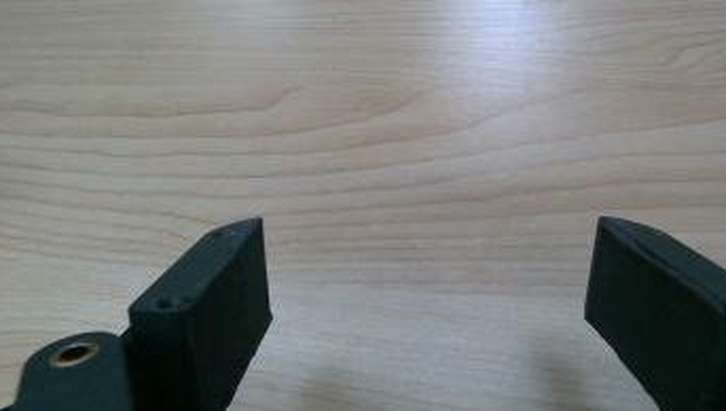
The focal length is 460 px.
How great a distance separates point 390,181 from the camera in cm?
15.4

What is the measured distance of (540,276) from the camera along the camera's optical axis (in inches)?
4.99

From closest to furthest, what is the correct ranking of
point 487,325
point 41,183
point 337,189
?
point 487,325
point 337,189
point 41,183

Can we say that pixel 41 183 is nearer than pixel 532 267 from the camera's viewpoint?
No

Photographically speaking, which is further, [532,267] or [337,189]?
[337,189]

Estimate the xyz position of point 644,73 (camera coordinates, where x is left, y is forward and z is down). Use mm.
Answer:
(-106, 168, -50)

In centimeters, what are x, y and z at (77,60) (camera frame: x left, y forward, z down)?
(13.3, 22.3, -6.8)

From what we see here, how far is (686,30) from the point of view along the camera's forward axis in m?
0.178

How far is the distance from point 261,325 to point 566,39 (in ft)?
0.544

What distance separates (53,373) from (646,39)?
212 mm

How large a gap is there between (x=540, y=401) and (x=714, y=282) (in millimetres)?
57

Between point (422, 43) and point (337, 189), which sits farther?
point (422, 43)

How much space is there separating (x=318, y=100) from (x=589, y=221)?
10.8cm

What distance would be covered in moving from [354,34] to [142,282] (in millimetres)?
133

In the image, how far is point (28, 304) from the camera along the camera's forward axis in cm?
14.6

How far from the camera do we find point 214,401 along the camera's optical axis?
7.3cm

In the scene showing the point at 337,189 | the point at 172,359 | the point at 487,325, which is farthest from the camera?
the point at 337,189

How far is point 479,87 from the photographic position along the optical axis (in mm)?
175

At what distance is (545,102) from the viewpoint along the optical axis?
16.6 cm

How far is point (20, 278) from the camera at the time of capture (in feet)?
0.499

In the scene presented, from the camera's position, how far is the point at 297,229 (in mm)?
148

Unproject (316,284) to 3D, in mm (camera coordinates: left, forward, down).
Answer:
(13, 135, 23)

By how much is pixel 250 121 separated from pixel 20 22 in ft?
0.541
